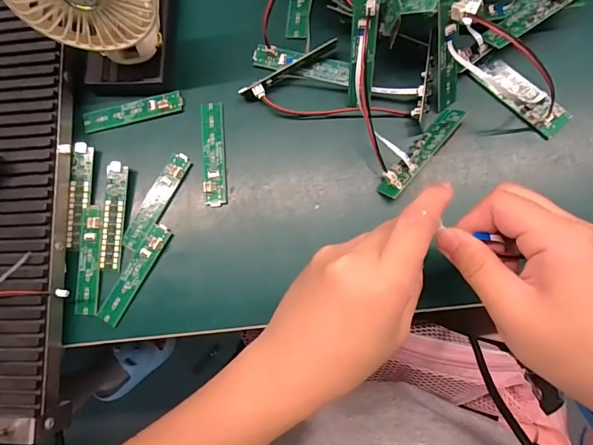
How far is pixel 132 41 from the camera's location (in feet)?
0.948

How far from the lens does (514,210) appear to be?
197mm

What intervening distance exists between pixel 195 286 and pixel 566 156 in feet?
0.969

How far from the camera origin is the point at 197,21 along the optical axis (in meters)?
0.360

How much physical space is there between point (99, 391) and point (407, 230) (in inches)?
37.66

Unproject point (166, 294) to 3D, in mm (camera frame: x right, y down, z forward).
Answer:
(-101, 56, 321)

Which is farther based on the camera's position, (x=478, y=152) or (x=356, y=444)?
(x=478, y=152)

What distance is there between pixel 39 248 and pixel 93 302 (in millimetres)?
56

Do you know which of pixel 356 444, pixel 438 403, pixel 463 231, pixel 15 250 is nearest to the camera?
pixel 463 231

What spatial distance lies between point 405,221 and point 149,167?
0.231 meters

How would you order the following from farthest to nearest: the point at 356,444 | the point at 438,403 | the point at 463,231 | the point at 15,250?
the point at 438,403 → the point at 15,250 → the point at 356,444 → the point at 463,231

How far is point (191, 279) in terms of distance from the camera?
0.322 m

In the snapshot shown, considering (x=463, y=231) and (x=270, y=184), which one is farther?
(x=270, y=184)

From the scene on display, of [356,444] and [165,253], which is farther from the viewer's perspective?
[165,253]

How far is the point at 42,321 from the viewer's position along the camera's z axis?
0.296 m

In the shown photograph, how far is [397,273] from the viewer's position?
0.187m

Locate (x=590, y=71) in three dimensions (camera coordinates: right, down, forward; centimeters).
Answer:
(22.4, -11.5, 31.6)

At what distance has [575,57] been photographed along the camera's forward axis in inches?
12.46

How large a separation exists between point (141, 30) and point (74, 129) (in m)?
0.107

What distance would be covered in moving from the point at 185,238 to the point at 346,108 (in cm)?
16.3

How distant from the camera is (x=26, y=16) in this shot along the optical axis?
261mm

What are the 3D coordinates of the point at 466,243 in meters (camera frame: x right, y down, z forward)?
(0.087, 0.011, 0.211)

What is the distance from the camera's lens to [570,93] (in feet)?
1.031
